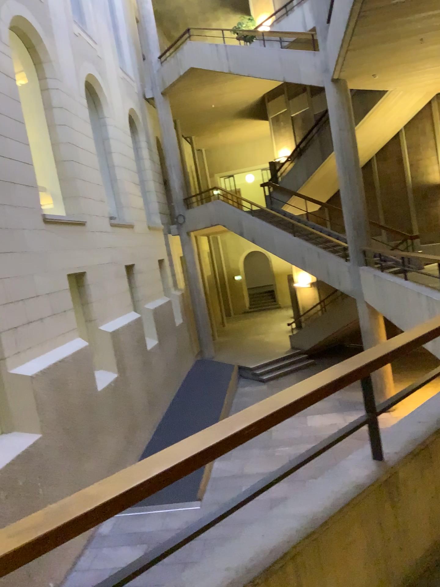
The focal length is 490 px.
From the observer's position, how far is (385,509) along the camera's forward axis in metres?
1.95

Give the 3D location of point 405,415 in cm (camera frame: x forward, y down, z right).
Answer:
(239, 63, 91)

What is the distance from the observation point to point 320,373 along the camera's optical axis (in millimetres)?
1839

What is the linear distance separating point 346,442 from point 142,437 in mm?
967

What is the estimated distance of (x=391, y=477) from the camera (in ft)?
6.54

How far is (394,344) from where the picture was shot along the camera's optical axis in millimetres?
2115

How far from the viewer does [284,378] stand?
6.22ft

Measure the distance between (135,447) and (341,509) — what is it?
0.86 m

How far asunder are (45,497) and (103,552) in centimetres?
23

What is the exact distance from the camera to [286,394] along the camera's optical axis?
5.56ft

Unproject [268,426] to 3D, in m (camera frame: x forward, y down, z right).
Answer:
(1.60, 0.46, 0.16)

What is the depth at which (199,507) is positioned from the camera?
4.83 feet

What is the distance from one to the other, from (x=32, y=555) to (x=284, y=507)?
3.30ft

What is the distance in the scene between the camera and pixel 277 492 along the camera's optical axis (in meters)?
1.85

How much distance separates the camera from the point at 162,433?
150 cm

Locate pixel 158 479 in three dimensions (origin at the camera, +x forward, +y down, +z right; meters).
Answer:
(1.30, 0.51, -0.16)
